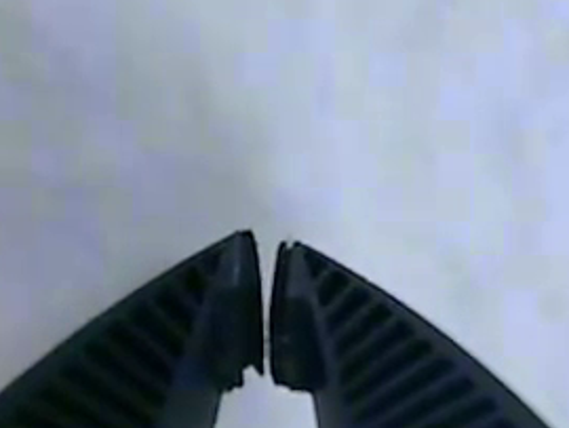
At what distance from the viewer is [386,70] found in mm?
130

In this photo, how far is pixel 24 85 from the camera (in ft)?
0.428

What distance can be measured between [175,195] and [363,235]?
27 millimetres

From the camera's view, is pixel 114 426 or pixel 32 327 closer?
pixel 114 426

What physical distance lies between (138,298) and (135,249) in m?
0.023

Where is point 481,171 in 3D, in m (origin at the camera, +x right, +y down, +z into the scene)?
(0.028, -0.006, 0.134)

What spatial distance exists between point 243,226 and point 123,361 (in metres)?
0.036

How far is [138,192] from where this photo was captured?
0.134 meters

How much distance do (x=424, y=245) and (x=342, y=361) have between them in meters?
0.035

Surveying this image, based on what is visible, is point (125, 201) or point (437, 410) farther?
point (125, 201)

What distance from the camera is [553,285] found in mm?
138

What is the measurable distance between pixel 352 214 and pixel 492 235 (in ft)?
0.067

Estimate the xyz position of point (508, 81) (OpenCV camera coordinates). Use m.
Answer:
(0.031, -0.019, 0.131)

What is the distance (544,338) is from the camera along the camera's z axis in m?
0.139

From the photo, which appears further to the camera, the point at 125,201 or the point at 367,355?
the point at 125,201

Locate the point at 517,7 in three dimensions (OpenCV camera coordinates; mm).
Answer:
(32, -28, 128)

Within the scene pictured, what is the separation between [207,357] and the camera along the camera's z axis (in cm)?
11.1

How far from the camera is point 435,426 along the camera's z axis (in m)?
0.095

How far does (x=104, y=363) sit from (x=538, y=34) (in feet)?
0.237

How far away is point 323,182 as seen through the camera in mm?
134

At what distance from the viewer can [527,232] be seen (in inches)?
5.35
